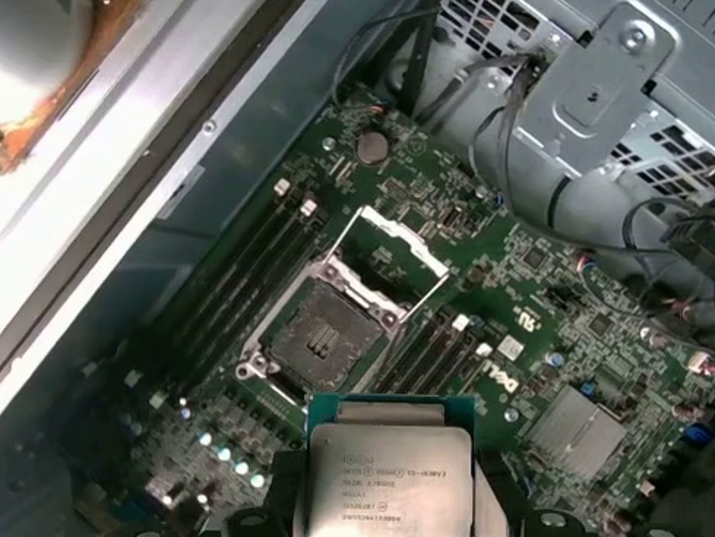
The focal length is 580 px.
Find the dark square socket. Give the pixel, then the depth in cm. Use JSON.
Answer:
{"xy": [319, 334], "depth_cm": 36.5}

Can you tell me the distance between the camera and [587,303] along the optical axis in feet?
1.196

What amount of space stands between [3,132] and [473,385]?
348 mm

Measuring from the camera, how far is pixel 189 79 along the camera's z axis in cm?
38.8

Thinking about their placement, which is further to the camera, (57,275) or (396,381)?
(396,381)

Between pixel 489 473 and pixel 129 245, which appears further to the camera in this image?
pixel 129 245

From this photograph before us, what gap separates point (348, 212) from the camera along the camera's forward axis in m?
0.366

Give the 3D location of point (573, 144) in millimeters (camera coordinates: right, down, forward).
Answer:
(106, -61, 282)

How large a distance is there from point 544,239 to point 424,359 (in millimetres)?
107

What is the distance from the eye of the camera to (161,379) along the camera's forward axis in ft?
1.185

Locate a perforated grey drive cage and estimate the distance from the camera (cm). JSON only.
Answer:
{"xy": [638, 50], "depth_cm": 28.3}

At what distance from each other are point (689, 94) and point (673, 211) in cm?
11.2

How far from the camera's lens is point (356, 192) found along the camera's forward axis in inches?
14.41

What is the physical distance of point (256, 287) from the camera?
365 mm

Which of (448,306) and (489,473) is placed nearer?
(489,473)

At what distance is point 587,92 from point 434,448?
208 millimetres

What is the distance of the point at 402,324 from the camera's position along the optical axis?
35.9cm

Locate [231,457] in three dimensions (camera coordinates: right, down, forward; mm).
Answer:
(-78, 117, 366)

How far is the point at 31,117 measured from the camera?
1.242ft
